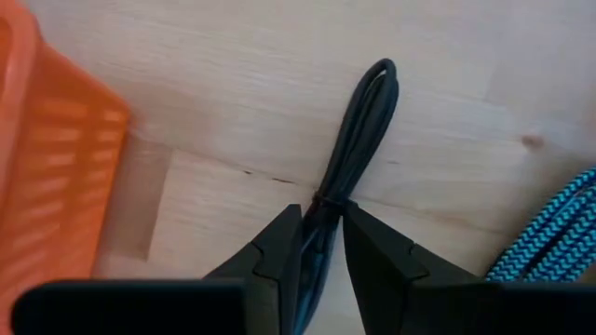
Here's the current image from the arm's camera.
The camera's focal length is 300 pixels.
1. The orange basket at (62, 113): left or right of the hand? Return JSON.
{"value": "left"}
